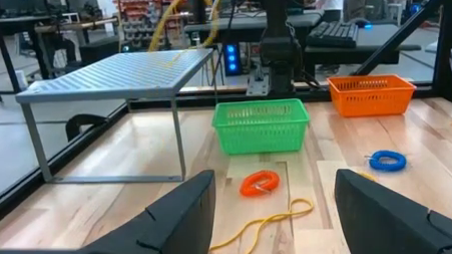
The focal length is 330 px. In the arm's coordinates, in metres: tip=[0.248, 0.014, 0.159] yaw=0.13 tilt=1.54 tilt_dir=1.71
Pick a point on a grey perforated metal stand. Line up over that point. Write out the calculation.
Grey perforated metal stand: at (124, 75)
Spot straight below the gripper: below the image
Error right in the image ~ -0.198 m
Error up in the image ~ 0.381 m
Image right, in the arm's axes = (cos(yaw), sin(yaw)) = (cos(0.13), sin(0.13)) = (0.992, 0.130)
Image up, in the arm's axes = (-sin(yaw), cos(yaw)) = (-0.130, 0.992)
Move = error right * image right + error up * image up = -0.198 * (0.992, 0.130) + 0.381 * (-0.130, 0.992) = (-0.246, 0.352) m
Goal = tip + move = (0.248, 0.014) + (-0.246, 0.352) = (0.002, 0.366) m
Length of the move = sqrt((-0.246)**2 + 0.352**2) = 0.429 m
Already lined up (within 0.02 m)? 0.429 >= 0.02, so no
